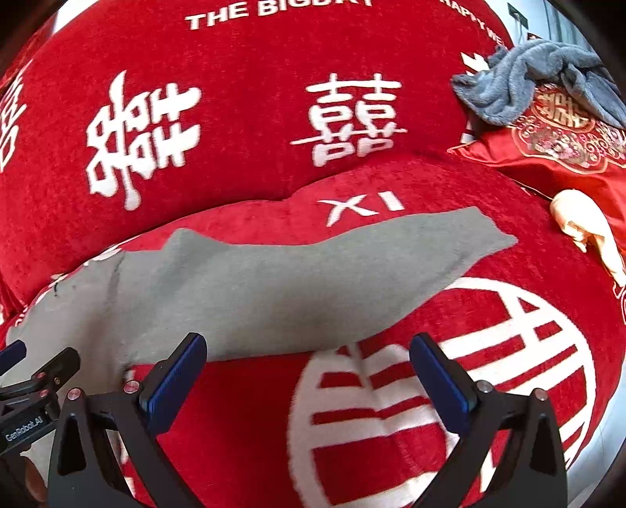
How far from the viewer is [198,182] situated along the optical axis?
0.302m

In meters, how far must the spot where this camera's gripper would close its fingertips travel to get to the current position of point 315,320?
0.055

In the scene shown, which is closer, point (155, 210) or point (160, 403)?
point (160, 403)

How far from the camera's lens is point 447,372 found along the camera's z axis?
7.2 centimetres

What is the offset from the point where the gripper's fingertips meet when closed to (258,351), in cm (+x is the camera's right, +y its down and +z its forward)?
(-3.7, 2.5, 3.5)

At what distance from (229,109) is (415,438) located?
0.405 meters

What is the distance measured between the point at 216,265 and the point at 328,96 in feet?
0.916

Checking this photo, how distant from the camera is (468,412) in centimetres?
5.4

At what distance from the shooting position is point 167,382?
0.227ft

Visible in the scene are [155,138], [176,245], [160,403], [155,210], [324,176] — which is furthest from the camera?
[324,176]

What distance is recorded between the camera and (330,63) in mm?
258

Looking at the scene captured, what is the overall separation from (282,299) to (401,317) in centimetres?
9.7

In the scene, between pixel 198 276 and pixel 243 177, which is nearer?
pixel 198 276

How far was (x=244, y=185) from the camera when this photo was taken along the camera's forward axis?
339mm

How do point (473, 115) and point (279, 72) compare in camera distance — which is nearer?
point (279, 72)

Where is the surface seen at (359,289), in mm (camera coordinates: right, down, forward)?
(44, 19, 200)

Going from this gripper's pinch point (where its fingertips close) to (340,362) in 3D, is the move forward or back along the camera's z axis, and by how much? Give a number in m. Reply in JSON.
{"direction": "forward", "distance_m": 0.040}

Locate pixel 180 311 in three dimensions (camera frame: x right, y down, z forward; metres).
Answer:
(-0.111, 0.039, 0.187)

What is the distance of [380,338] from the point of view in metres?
0.172

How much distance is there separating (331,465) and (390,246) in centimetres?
19.2

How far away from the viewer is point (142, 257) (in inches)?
10.08

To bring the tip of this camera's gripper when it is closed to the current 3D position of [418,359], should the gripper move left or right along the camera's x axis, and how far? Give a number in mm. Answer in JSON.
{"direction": "right", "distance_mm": 49}

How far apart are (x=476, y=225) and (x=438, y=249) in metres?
0.064

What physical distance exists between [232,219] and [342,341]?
22.9 cm

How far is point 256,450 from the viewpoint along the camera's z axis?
4.40 inches

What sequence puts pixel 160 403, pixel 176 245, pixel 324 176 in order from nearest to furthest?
1. pixel 160 403
2. pixel 176 245
3. pixel 324 176

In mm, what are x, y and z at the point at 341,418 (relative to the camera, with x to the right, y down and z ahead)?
(22, 98, 132)
